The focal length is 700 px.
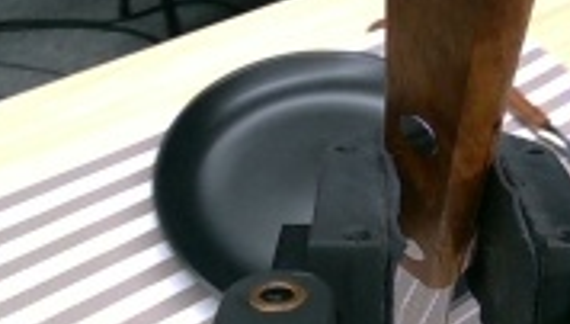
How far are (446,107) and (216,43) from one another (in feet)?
1.488

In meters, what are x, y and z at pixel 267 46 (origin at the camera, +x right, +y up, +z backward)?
(-0.011, 0.085, -0.520)

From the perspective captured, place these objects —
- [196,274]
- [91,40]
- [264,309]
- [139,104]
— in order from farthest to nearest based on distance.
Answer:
1. [91,40]
2. [139,104]
3. [196,274]
4. [264,309]

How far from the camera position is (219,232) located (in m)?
0.395

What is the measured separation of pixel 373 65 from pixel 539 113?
0.118 meters

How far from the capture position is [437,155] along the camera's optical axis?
0.089 meters

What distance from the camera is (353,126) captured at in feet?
1.472

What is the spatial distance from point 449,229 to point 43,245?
1.133 ft

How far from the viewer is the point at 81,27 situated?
1567 millimetres

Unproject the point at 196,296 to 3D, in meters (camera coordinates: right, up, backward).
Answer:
(-0.045, -0.071, -0.379)

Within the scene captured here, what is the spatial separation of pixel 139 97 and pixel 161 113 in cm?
2.2

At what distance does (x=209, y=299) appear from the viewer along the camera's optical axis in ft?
1.237

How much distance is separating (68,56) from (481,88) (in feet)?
4.969

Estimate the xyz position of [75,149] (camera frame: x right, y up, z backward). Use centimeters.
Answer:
(-12.8, 0.8, -45.3)

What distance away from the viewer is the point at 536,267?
0.243 ft

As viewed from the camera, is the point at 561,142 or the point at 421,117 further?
the point at 561,142

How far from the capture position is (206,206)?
40.5cm

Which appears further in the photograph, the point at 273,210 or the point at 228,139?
the point at 228,139

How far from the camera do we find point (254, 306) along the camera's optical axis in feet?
0.230

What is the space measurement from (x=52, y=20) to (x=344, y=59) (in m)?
1.257

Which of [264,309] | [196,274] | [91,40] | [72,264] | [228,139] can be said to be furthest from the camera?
[91,40]

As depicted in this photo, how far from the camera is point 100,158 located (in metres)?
0.447

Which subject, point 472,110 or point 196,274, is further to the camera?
point 196,274
